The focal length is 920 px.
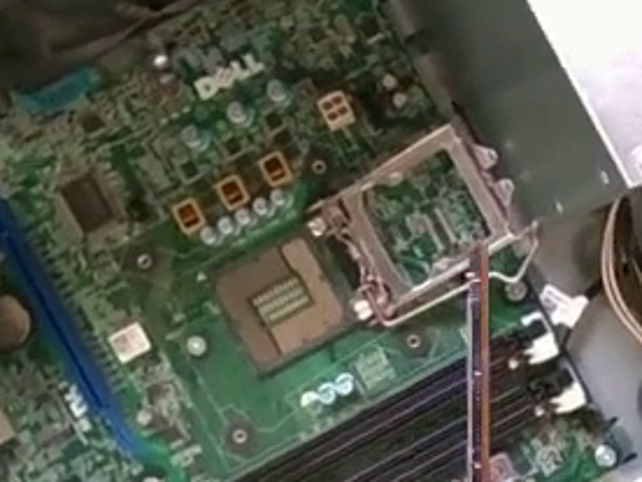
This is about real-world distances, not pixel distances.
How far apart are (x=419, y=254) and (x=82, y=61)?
134 millimetres

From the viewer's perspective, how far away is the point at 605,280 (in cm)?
33.8

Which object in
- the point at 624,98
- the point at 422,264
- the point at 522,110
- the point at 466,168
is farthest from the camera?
the point at 422,264

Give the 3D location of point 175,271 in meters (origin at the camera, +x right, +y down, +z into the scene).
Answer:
(-0.054, 0.012, 0.356)

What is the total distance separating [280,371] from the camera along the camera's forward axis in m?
0.349

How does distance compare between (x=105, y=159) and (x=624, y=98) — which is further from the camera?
(x=105, y=159)

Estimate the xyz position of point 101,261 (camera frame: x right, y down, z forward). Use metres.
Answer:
(-0.082, 0.009, 0.359)

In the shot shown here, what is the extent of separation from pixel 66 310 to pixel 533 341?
17.5 centimetres

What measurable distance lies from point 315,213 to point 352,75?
54 millimetres

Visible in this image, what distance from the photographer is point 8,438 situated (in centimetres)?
35.3

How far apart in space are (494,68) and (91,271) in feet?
0.569

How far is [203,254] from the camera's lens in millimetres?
355

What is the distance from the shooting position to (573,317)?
0.340 meters

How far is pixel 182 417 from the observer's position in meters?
0.351

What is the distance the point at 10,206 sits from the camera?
363 millimetres

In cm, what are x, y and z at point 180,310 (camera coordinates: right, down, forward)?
(-5.3, 2.7, 35.4)

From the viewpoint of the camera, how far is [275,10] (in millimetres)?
361

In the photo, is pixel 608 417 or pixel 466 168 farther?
pixel 608 417

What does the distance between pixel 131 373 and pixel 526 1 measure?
214 millimetres

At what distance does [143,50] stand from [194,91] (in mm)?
25

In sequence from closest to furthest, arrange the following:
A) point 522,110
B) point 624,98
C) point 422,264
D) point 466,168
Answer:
point 624,98 → point 522,110 → point 466,168 → point 422,264

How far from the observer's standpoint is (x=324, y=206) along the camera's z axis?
349mm
